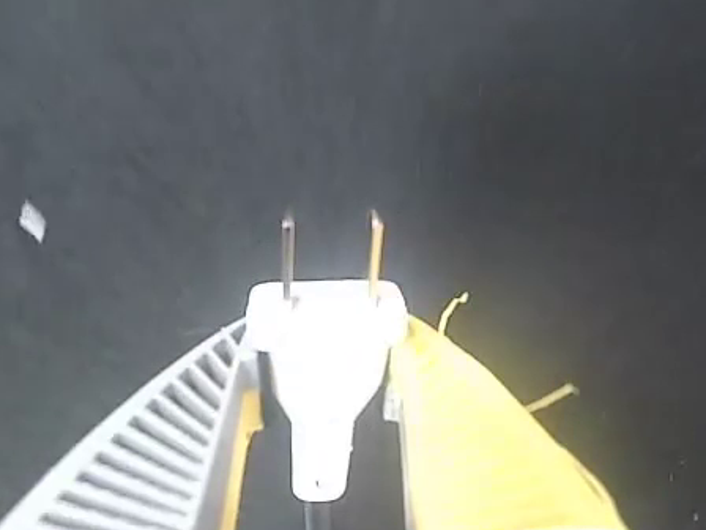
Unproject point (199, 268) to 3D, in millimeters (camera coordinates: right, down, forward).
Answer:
(-38, 1, 178)

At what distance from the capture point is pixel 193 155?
0.562 ft

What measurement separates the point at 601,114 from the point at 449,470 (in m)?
0.108

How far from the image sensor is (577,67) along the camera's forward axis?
0.166 metres

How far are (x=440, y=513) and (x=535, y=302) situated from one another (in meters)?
0.102

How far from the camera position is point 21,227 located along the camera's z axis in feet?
0.577

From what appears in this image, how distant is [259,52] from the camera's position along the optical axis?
0.165m

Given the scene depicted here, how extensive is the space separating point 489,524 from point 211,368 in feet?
0.162

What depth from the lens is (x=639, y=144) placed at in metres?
0.171

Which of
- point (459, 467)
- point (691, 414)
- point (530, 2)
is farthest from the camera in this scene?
point (691, 414)

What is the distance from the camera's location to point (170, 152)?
0.171 meters

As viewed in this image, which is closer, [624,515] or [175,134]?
[175,134]

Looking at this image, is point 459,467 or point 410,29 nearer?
point 459,467

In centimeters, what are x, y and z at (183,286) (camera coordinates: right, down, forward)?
(-4.2, 0.5, 18.0)

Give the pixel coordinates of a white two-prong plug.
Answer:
(326, 344)

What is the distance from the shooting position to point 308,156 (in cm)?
17.1

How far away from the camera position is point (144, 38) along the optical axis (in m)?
0.164

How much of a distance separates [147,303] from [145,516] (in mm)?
103
